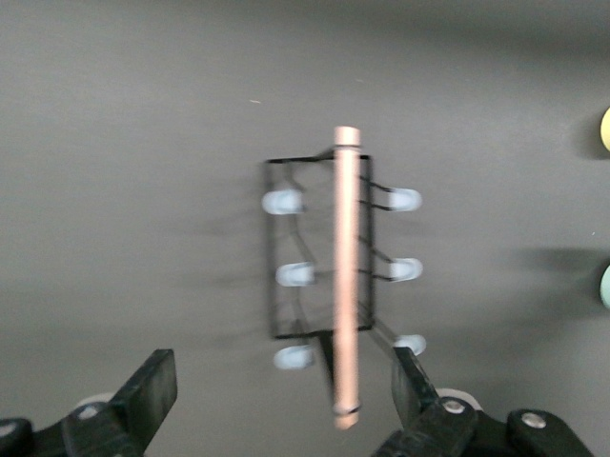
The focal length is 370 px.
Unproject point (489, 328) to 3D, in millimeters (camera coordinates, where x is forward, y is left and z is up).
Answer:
(510, -252, -134)

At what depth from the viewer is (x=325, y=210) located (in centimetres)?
46.9

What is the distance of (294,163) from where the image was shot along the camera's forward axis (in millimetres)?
458

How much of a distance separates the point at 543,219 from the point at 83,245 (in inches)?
23.52

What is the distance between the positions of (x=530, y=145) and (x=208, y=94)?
421mm

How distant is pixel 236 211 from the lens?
45.7 cm

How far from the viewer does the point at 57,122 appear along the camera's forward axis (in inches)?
16.69

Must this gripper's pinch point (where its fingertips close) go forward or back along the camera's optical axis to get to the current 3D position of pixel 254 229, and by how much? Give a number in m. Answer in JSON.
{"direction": "forward", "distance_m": 0.298}

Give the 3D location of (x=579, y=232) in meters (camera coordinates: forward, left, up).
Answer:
(0.510, -0.377, 0.000)

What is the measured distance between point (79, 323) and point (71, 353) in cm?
4.0

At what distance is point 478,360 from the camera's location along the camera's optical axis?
1.684ft

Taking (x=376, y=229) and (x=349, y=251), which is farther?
(x=376, y=229)

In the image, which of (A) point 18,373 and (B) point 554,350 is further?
(B) point 554,350

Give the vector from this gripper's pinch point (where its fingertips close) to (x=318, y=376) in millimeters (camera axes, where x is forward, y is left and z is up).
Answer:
(328, -25, -130)

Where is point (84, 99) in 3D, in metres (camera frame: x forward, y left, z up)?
(0.425, 0.259, 0.155)

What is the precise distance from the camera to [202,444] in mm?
483

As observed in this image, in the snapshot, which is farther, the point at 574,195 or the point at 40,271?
the point at 574,195

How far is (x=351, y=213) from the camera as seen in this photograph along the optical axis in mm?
268

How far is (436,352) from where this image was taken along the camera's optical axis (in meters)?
0.505

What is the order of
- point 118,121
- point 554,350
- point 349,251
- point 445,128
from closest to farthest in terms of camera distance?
1. point 349,251
2. point 118,121
3. point 445,128
4. point 554,350

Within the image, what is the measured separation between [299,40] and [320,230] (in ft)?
0.765

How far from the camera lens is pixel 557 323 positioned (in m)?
0.520

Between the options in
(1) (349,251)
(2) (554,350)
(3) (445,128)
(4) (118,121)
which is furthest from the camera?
(2) (554,350)

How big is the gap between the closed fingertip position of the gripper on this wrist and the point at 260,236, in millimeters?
309

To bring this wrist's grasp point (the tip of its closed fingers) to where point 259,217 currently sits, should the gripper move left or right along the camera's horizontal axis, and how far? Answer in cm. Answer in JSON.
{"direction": "left", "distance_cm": 5.0}

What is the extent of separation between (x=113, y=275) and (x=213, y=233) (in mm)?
132

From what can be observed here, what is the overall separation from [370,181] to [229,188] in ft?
0.579
